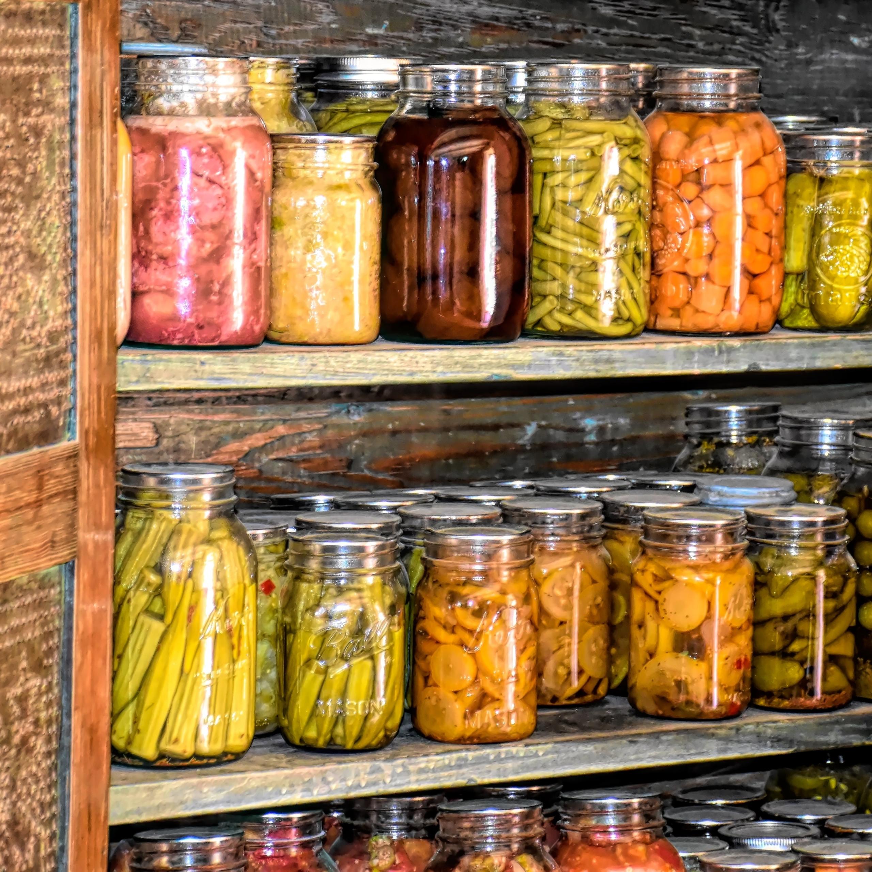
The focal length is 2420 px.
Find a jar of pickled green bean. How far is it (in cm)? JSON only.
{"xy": [589, 201], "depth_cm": 151.8}
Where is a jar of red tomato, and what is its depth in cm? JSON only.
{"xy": [200, 206], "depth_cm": 141.4}
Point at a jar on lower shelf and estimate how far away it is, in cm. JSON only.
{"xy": [801, 608], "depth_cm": 157.9}
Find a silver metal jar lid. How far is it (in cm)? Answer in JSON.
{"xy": [454, 78], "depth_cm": 147.5}
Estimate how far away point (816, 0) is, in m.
1.886
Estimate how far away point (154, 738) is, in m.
1.438
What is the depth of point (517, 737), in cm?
150.8
